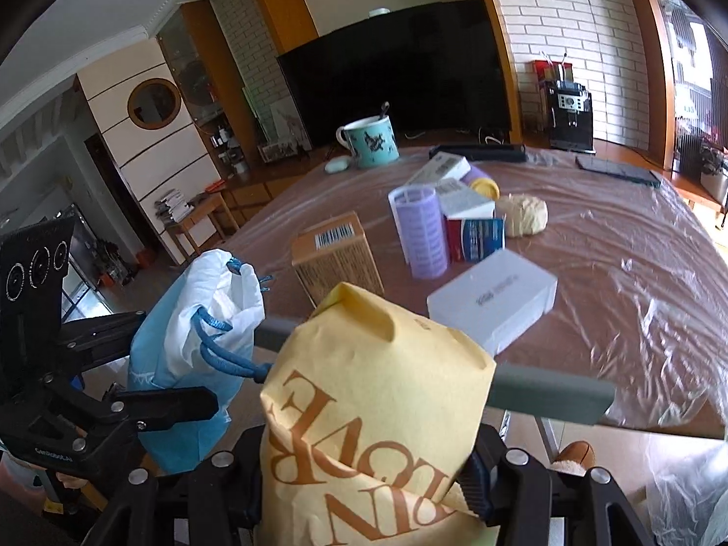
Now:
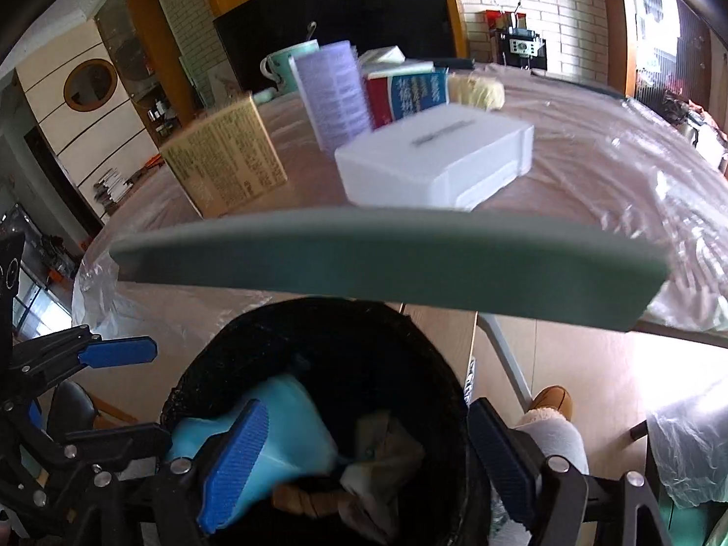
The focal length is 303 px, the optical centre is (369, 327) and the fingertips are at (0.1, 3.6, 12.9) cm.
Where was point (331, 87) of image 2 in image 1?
[422, 230]
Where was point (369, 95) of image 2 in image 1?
[446, 232]
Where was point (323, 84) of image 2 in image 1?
[417, 228]
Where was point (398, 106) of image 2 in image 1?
[467, 243]
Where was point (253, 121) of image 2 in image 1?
[366, 252]
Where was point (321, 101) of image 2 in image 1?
[413, 238]
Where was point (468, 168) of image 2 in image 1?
[508, 325]
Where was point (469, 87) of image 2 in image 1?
[520, 215]
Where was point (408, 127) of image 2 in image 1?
[474, 280]
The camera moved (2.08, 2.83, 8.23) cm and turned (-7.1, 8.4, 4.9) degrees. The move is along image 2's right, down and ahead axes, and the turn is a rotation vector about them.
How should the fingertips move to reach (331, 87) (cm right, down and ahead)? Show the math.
Match in image 1: (422, 230)
Lens distortion: too large to triangulate
Depth ≈ 12.0 cm
Right of the camera ≈ -2.0 cm
Down from the camera ≈ -12.5 cm
From the fingertips = (right, down, depth) − fingertips = (-2.0, -12.5, 12.0) − (0.1, 3.6, 12.9) = (-2.1, -16.1, -0.9) cm
Between the fingers? no
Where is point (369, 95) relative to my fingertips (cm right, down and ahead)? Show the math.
Match in image 1: (446, 232)
Lens distortion: too large to triangulate
Depth ≈ 13.9 cm
Right of the camera ≈ 0.0 cm
Down from the camera ≈ -13.5 cm
From the fingertips = (right, down, depth) − fingertips = (0.0, -13.5, 13.9) − (0.1, 3.6, 12.9) = (-0.1, -17.1, 1.0) cm
Between the fingers? no
